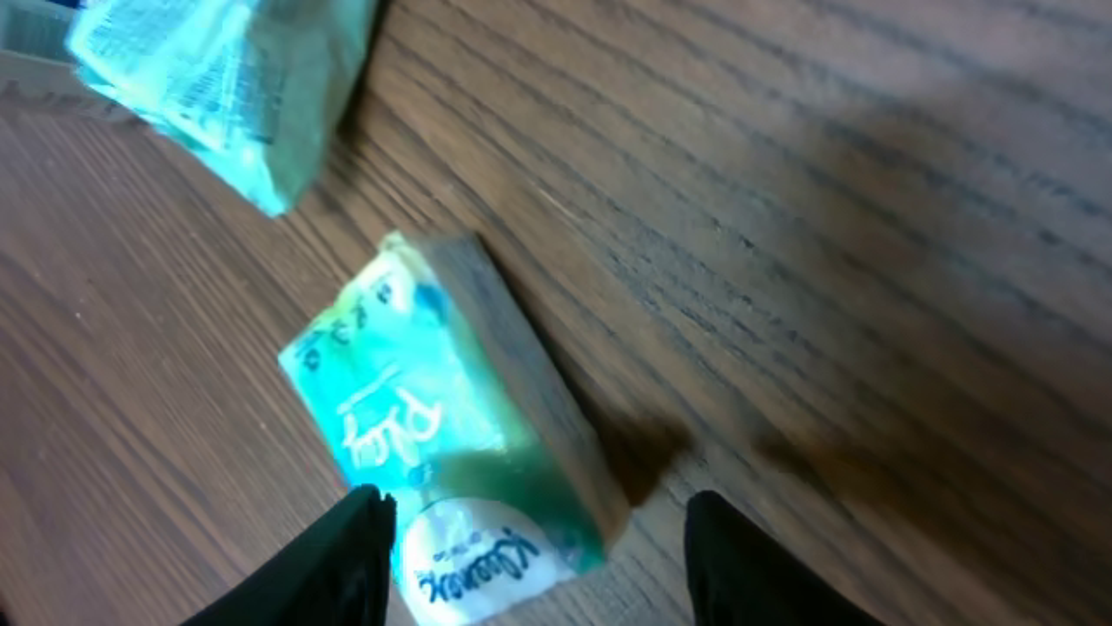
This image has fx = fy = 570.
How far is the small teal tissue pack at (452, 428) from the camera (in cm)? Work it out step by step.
Actual span ≈ 7.1 cm
Edge pixels: (367, 265), (539, 593)
Apparent span = √((539 - 367)² + (593 - 265)²) = 370 px
Depth = focal length × actual span / apparent span = 570 × 7.1 / 370 = 10.9 cm
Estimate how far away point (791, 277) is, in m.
0.103
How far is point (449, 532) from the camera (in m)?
0.105
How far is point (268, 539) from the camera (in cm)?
18.6
